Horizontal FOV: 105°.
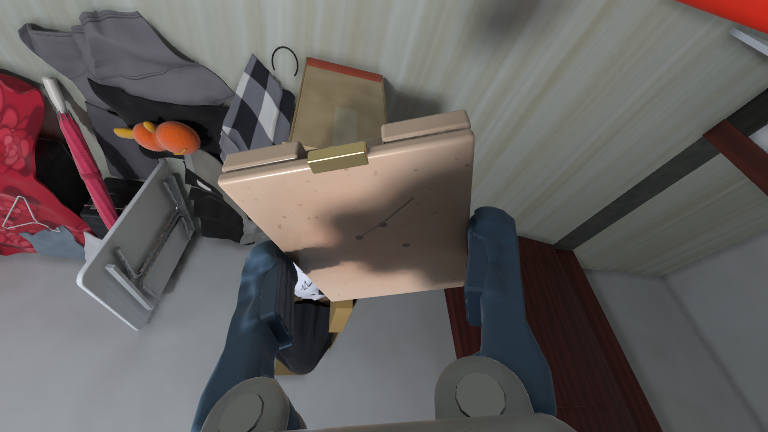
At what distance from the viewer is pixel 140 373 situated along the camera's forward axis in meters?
1.15

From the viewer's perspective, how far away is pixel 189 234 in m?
1.42

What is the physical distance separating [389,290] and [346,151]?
0.305ft

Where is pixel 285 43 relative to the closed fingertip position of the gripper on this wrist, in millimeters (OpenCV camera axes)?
(-275, -499, 715)

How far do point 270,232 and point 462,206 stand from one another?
2.61 inches

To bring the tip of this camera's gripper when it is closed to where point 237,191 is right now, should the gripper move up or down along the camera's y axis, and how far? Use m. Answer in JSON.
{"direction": "up", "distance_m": 0.019}

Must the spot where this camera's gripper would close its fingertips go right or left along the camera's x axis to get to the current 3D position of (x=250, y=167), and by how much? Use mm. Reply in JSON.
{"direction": "left", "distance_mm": 36}

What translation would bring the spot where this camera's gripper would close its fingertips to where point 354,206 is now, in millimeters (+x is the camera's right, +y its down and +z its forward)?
(-7, -15, -28)

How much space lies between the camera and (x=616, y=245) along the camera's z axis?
190.5 cm

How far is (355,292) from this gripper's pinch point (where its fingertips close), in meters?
0.04

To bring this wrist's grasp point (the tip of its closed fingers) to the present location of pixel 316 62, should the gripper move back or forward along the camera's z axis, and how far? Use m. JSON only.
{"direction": "forward", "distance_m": 0.740}

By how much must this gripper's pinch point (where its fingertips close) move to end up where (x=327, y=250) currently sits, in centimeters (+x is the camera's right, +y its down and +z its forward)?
(-1.9, 0.1, -0.7)

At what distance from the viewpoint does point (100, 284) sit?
91.7 centimetres

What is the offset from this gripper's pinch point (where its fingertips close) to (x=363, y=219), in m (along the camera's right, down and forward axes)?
(-0.004, -0.011, -0.022)

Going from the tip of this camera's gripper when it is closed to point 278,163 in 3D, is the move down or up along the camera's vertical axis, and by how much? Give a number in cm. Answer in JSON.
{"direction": "up", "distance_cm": 2.7}

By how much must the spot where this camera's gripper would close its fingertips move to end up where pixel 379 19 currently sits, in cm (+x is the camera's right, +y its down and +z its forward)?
(-1.0, -54.3, 67.9)

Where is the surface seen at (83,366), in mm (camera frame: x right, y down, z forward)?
(-1129, 566, 1115)

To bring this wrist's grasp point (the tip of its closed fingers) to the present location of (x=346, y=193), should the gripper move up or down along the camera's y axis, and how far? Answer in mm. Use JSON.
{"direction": "up", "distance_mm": 19}

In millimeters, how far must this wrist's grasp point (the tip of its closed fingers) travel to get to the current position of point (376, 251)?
5

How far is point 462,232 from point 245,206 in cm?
7.4
